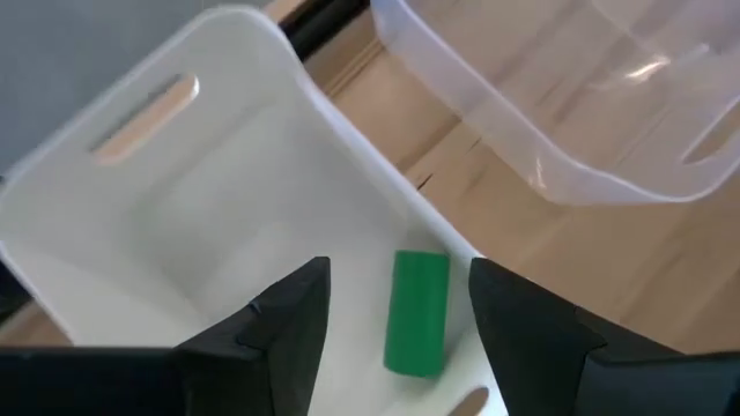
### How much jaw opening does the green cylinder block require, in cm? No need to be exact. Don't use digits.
three centimetres

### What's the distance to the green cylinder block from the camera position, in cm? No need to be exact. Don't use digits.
twenty centimetres

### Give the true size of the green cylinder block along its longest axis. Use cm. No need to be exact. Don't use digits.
six centimetres

